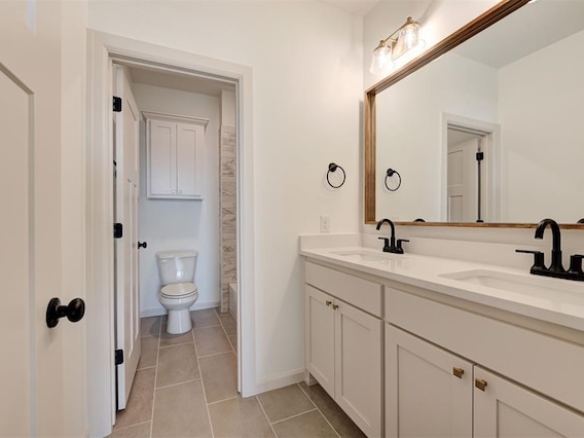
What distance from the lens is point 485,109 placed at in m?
1.32

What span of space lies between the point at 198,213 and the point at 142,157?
848 millimetres

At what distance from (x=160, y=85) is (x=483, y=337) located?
135 inches

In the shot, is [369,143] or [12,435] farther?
[369,143]

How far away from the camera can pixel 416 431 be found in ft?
3.26

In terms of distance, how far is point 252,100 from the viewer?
1.64 m

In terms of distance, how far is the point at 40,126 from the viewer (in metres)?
0.56

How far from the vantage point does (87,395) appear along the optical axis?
129 centimetres

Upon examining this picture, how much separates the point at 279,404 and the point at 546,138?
1884 mm

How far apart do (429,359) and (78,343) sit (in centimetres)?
149

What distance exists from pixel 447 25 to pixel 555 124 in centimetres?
79

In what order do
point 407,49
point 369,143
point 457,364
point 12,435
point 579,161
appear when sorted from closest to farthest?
point 12,435
point 457,364
point 579,161
point 407,49
point 369,143

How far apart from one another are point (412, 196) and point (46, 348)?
6.02 ft

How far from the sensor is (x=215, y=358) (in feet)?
6.73

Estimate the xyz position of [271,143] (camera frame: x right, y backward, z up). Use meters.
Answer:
(-0.13, -1.71, 0.49)

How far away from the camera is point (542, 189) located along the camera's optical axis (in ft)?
3.68

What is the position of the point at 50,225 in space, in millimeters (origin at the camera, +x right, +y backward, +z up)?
(-576, -608, -16)

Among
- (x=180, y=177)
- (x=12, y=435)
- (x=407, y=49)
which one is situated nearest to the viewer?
(x=12, y=435)

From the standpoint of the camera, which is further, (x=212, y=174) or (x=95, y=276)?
(x=212, y=174)

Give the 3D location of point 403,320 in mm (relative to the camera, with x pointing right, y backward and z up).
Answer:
(431, -1035, -393)

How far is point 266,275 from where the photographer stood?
170 cm

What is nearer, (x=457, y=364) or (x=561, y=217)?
(x=457, y=364)

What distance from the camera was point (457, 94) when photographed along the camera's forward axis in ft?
4.83
